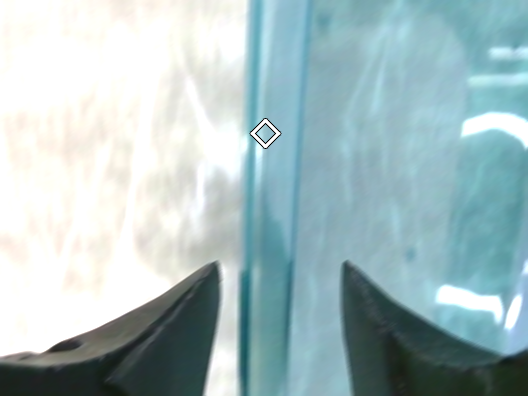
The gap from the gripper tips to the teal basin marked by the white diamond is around 6.9 centimeters.
